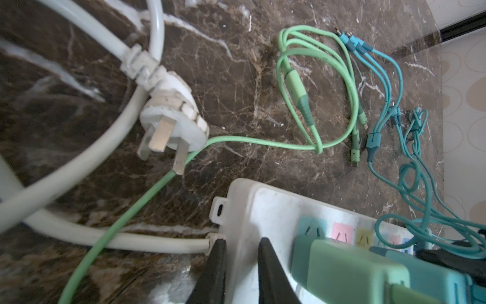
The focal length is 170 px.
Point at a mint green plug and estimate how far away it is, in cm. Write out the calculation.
Location: (296, 88)
Edge pixels: (288, 72), (312, 125)
Size in pixels = √((312 − 288)² + (125 − 72)²) = 58 px
Physical size ≈ 4.0 cm
Distance from the camera = focal length × physical size ÷ size in pixels = 170 × 4.0 ÷ 58 = 11.7 cm
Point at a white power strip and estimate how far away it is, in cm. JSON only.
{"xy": [260, 210], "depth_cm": 9.7}
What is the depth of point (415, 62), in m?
0.38
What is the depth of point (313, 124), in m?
0.12
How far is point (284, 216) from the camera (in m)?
0.11
